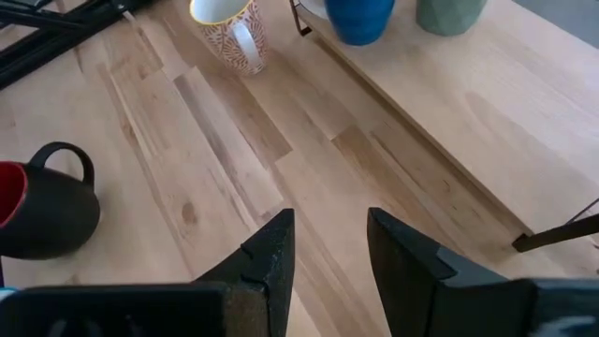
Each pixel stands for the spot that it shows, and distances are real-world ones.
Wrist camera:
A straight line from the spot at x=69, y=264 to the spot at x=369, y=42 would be 46.9 cm long.
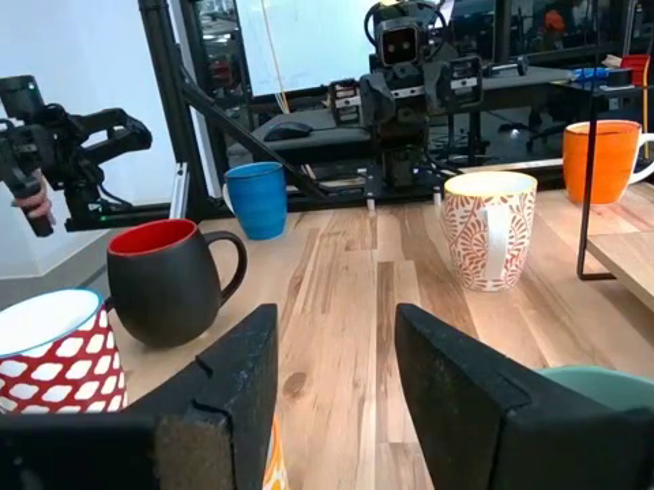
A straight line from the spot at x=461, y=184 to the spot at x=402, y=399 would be 22.8 cm long.
